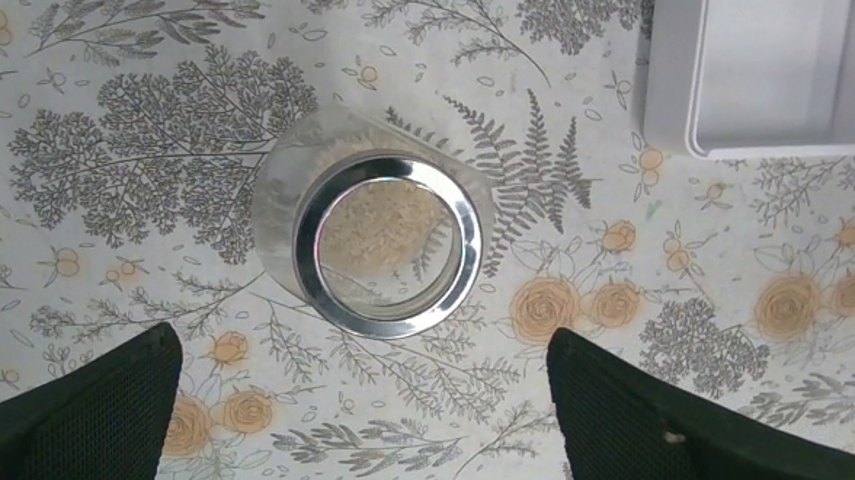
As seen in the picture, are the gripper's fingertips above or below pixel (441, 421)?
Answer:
above
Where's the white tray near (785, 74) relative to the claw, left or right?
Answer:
right
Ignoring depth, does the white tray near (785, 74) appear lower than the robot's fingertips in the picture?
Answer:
no
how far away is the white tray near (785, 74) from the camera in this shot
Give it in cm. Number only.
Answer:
32.2
